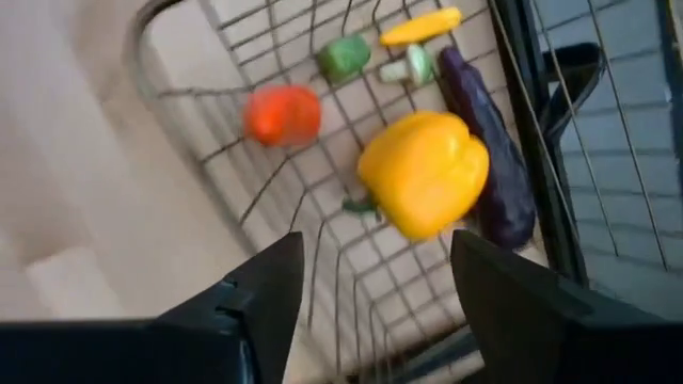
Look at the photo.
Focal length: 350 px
the yellow pepper near (423, 163) grip opening = 2.8 inches
